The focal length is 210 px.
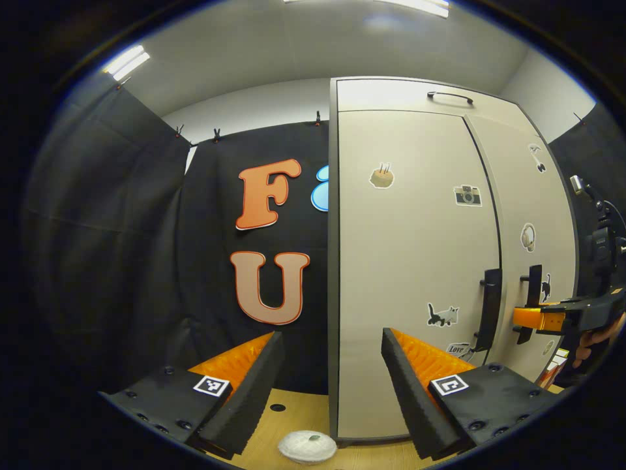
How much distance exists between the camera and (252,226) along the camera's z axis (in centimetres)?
78.5

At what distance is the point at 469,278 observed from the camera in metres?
0.236

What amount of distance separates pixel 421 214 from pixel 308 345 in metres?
0.684

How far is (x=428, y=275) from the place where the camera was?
0.837 ft

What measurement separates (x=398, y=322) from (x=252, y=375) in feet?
0.777

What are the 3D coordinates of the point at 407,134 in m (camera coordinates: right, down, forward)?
(0.165, -0.207, 0.305)

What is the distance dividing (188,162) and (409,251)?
1094mm

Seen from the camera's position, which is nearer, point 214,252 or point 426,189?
point 426,189

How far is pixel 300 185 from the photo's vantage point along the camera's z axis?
78.7cm

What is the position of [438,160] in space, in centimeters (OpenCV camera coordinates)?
(20.6, -14.4, 28.1)

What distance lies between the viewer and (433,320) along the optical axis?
0.240 m

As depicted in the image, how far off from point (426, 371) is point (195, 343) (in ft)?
2.939

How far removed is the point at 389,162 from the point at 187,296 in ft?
2.763

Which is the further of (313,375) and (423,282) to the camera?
(313,375)

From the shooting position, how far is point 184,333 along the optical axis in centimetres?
62.8

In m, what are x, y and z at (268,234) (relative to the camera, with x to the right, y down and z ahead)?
(-0.168, -0.004, 0.770)

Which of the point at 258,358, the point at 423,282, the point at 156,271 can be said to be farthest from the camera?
the point at 156,271

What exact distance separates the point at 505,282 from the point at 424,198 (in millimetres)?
208

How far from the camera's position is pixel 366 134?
324mm

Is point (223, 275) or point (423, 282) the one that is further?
point (223, 275)

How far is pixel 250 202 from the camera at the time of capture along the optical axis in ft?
2.658

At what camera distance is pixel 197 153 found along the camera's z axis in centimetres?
88.8

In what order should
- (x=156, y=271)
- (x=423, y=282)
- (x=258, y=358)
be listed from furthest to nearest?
(x=156, y=271) → (x=423, y=282) → (x=258, y=358)
